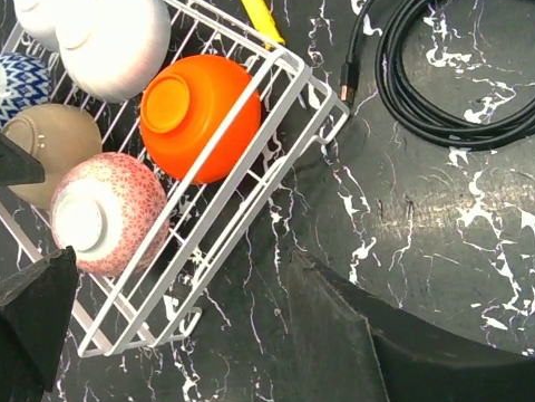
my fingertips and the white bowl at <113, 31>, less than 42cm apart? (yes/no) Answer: Yes
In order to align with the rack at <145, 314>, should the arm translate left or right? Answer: For the rack at <145, 314>, it's left.
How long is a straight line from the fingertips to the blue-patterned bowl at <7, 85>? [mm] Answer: Around 448mm, I'd say.
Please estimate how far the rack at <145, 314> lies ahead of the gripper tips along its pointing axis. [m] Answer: 0.088m along the approach axis.
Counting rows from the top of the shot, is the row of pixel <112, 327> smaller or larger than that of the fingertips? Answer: The row number is larger for pixel <112, 327>.
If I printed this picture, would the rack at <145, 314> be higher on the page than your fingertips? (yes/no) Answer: No.
